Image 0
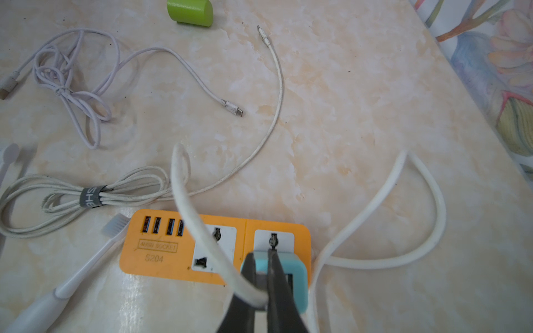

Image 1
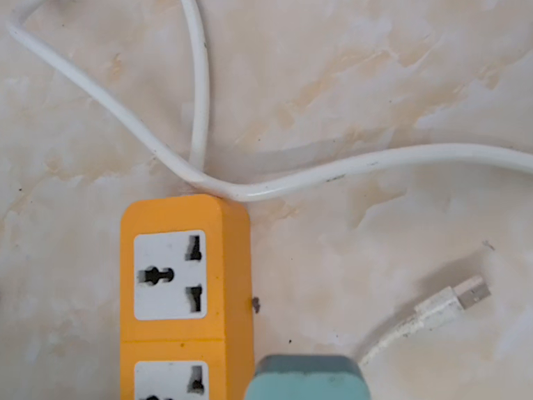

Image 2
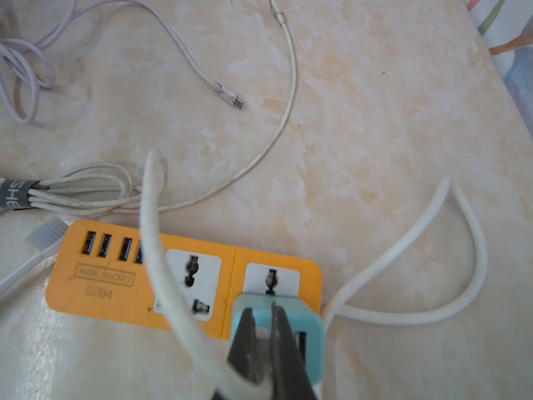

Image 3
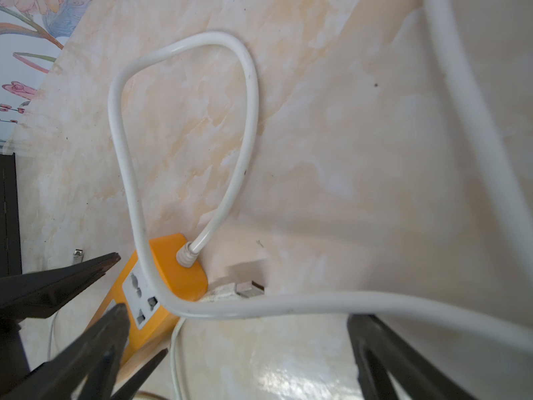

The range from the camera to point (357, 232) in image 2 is 20 centimetres.
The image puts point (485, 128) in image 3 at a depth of 9 centimetres.
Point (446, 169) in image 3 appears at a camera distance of 10 centimetres.
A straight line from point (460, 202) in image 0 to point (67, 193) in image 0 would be 42 centimetres long.
